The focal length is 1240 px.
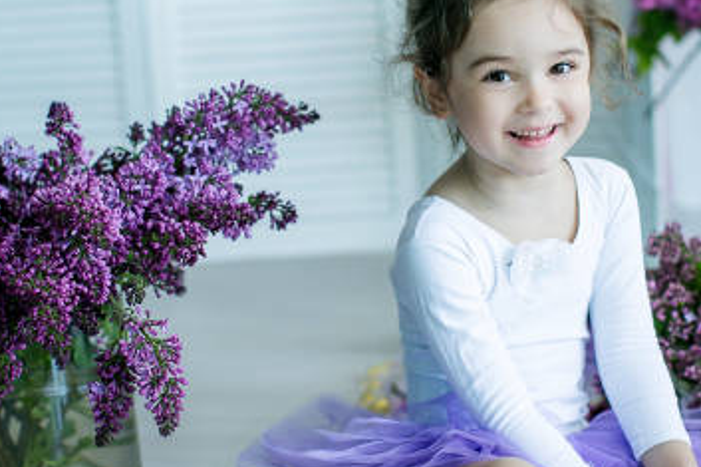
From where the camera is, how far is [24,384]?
46.8 inches

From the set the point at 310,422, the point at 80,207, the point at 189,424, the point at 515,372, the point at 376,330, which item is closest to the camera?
the point at 80,207

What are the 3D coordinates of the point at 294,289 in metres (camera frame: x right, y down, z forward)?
(-0.12, 0.12, 2.72)

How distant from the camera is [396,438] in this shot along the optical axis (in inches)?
50.5

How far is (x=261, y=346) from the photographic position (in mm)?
2309

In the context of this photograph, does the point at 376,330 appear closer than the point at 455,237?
No

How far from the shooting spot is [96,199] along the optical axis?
1.06 m

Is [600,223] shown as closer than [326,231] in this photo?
Yes

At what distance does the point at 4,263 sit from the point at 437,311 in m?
0.42

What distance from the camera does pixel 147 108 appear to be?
2983mm

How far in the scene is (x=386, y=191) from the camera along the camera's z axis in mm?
2949

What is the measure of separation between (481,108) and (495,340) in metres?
0.23

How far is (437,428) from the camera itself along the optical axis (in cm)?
127

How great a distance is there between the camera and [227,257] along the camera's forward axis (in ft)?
9.97

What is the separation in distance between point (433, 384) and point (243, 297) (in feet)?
4.62

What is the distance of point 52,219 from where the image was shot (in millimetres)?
1075

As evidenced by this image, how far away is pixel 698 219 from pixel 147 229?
198 centimetres

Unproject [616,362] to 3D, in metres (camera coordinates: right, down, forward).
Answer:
(0.28, 0.14, 1.32)

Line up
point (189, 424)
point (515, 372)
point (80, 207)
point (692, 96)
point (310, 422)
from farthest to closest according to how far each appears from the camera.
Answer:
point (692, 96), point (189, 424), point (310, 422), point (515, 372), point (80, 207)

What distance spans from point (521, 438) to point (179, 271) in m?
0.37

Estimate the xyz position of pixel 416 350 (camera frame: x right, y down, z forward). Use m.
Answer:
(0.07, 0.13, 1.33)

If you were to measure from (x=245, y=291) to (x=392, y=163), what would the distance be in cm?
48

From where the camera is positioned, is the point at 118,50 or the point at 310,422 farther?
the point at 118,50
